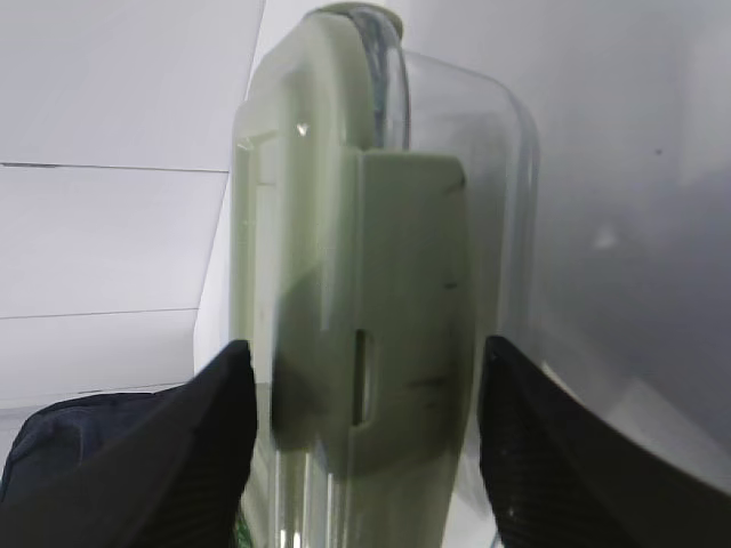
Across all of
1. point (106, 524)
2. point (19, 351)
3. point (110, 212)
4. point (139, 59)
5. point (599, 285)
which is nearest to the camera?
point (106, 524)

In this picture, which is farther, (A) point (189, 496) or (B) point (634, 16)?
(B) point (634, 16)

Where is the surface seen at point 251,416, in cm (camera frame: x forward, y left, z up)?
(11.1, 2.3, -3.2)

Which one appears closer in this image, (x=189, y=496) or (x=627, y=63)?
(x=189, y=496)

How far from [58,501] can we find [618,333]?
0.099m

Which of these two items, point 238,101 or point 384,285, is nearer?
point 384,285

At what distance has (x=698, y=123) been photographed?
96mm

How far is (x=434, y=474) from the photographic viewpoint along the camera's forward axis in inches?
4.17

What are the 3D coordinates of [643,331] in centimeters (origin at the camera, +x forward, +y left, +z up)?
(10.7, -5.2, -1.5)

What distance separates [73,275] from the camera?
757mm

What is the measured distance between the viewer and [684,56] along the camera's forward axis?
9.8cm

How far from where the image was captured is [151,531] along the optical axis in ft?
0.207

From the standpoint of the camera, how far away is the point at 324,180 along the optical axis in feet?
0.306

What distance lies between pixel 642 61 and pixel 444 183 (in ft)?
0.162

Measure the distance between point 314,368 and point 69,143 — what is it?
528 mm

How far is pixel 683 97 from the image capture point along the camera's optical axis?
99 millimetres

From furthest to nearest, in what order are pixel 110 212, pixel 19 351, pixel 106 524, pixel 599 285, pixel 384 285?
pixel 19 351 > pixel 110 212 > pixel 599 285 > pixel 384 285 > pixel 106 524

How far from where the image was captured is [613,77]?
4.45 inches

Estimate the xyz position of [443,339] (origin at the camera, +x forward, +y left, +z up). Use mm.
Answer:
(97, -13, -15)

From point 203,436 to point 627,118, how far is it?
96 millimetres

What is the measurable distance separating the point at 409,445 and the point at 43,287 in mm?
802

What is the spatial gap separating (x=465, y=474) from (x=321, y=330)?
9.8cm

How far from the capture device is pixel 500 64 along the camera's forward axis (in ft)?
0.487
